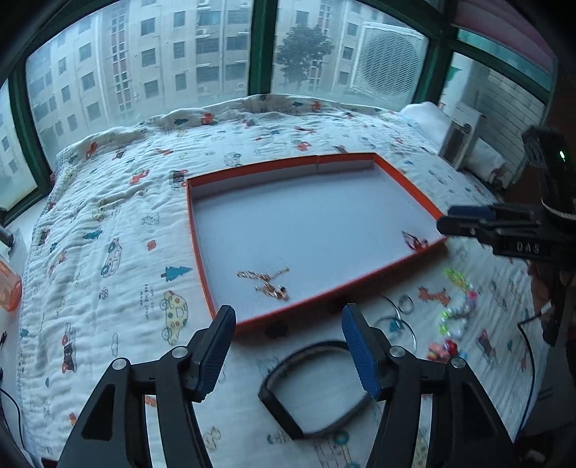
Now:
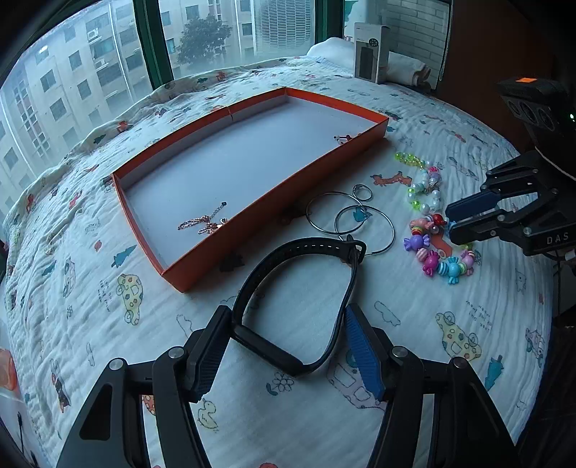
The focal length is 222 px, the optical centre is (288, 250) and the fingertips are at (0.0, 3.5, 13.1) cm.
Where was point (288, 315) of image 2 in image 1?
[306, 391]
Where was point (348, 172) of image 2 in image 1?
[401, 277]
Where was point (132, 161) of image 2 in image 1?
[210, 175]
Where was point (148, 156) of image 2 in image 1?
[227, 176]
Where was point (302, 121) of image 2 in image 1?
[380, 199]
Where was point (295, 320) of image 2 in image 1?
[309, 397]
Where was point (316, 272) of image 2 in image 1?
[341, 365]
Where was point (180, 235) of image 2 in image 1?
[238, 283]
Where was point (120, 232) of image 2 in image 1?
[178, 244]
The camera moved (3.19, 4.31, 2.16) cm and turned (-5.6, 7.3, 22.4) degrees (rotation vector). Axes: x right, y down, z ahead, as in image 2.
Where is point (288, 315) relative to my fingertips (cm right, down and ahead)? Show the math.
Same point in image 1: (306, 391)
Lens distortion: too large to triangulate
Depth ≈ 13.2 cm
Right of the camera = (x - centre x) × depth / focal length = (288 - 288) × 13.2 / 222 = 0.0 cm
Down from the camera = (y - centre y) × depth / focal length = (315 - 250) × 13.2 / 222 = 3.9 cm
Offset = (right, down, depth) - fingertips = (0.0, 3.9, 13.2) - (0.0, 3.5, 13.1) = (0.0, 0.4, 0.1) cm
Is that point where the fingertips would close? yes
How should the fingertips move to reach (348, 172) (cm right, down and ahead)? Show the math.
Same point in image 1: (401, 277)
Lens distortion: too large to triangulate
Depth ≈ 20.5 cm
Right of the camera ≈ 5.9 cm
Down from the camera ≈ -7.7 cm
Offset = (right, down, depth) - fingertips = (5.9, -7.7, 20.5) - (0.0, 3.5, 13.1) = (5.9, -11.2, 7.4) cm
Is that point where the fingertips would close? no
